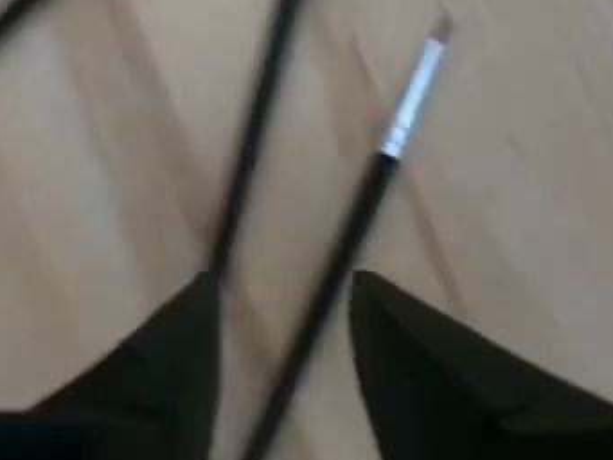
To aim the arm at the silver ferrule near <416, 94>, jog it 3.5 cm to the right and 2.9 cm up.
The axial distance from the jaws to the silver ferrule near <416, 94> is 4.4 cm.
